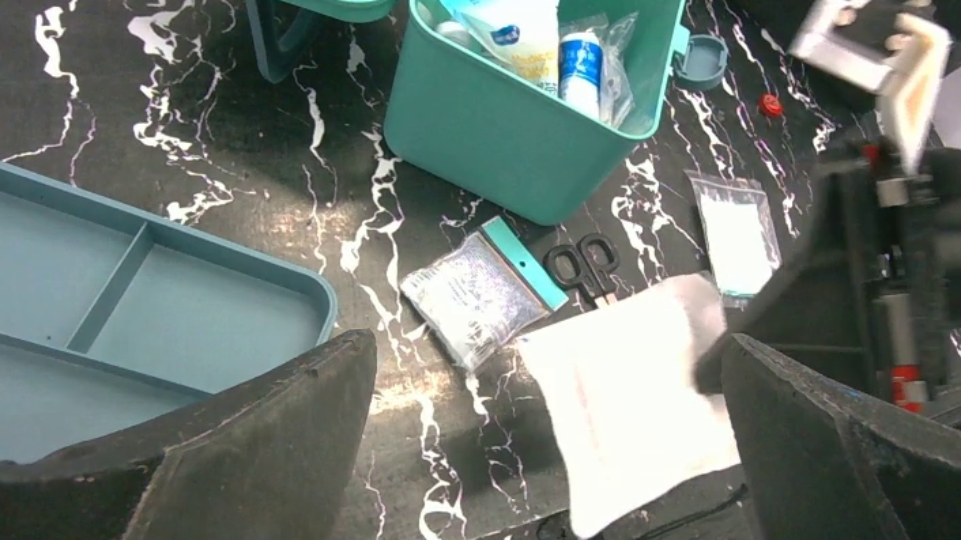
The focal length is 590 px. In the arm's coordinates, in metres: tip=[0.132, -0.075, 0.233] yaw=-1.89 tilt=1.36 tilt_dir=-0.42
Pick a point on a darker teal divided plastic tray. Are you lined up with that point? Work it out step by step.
Darker teal divided plastic tray: at (125, 312)
Where the gripper would land if lowered vertically: (387, 466)
Gap right in the image ≈ -0.146 m
Gap up in the image ≈ 0.069 m
Image right, in the arm's axes = (cos(yaw), sin(yaw)) = (cos(-1.89), sin(-1.89)) = (-0.314, -0.949)
Image up, in the arm's axes = (-sin(yaw), cos(yaw)) = (0.949, -0.314)
Move = gap right * image right + gap up * image up = -0.146 * (-0.314, -0.949) + 0.069 * (0.949, -0.314) = (0.111, 0.117) m
New position = tip + move = (0.132, -0.075) + (0.111, 0.117) = (0.243, 0.042) m
Length of the move = sqrt(0.111^2 + 0.117^2) = 0.161 m
Lined up (within 0.02 m)? 0.161 >= 0.02, so no
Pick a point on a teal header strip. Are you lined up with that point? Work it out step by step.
Teal header strip: at (523, 264)
Where the gripper would land if lowered vertically: (387, 466)
Gap right in the image ≈ 0.076 m
Gap up in the image ≈ 0.142 m
Image right, in the arm's axes = (cos(yaw), sin(yaw)) = (cos(-1.89), sin(-1.89)) = (-0.314, -0.949)
Image up, in the arm's axes = (-sin(yaw), cos(yaw)) = (0.949, -0.314)
Move = gap right * image right + gap up * image up = 0.076 * (-0.314, -0.949) + 0.142 * (0.949, -0.314) = (0.111, -0.117) m
New position = tip + move = (0.132, -0.075) + (0.111, -0.117) = (0.243, -0.192) m
Length of the move = sqrt(0.111^2 + (-0.117)^2) = 0.161 m
Lined up (within 0.02 m)? 0.161 >= 0.02, so no
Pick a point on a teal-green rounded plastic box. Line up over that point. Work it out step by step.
Teal-green rounded plastic box: at (520, 148)
Where the gripper would land if lowered vertically: (387, 466)
Gap right in the image ≈ 0.045 m
Gap up in the image ≈ 0.182 m
Image right, in the arm's axes = (cos(yaw), sin(yaw)) = (cos(-1.89), sin(-1.89)) = (-0.314, -0.949)
Image up, in the arm's axes = (-sin(yaw), cos(yaw)) = (0.949, -0.314)
Move = gap right * image right + gap up * image up = 0.045 * (-0.314, -0.949) + 0.182 * (0.949, -0.314) = (0.159, -0.100) m
New position = tip + move = (0.132, -0.075) + (0.159, -0.100) = (0.291, -0.175) m
Length of the move = sqrt(0.159^2 + (-0.100)^2) = 0.188 m
Already lined up (within 0.02 m)? 0.188 >= 0.02, so no
